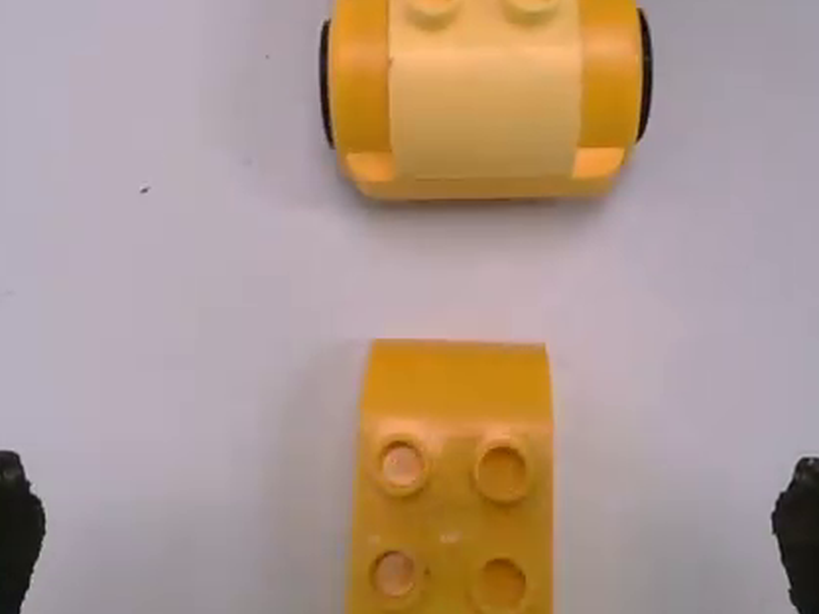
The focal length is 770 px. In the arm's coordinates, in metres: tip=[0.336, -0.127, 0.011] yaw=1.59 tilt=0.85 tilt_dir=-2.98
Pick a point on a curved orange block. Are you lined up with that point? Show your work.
Curved orange block: pixel (453, 510)
Spot straight below the gripper: (429, 504)
Error right in the picture ≈ 0.004 m
Error up in the picture ≈ 0.000 m
Picture right, in the arm's axes = (cos(yaw), sin(yaw)) = (cos(1.59), sin(1.59)) = (-0.019, 1.000)
Picture up, in the arm's axes = (-sin(yaw), cos(yaw)) = (-1.000, -0.019)
Move = error right × picture right + error up × picture up = 0.004 × (-0.019, 1.000) + 0.000 × (-1.000, -0.019) = (0.000, 0.004) m
Target = tip + move = (0.336, -0.127) + (0.000, 0.004) = (0.336, -0.123) m
Distance to move = √(0.000² + 0.004²) = 0.004 m
Lined up (within 0.02 m)? 0.004 < 0.02, so yes
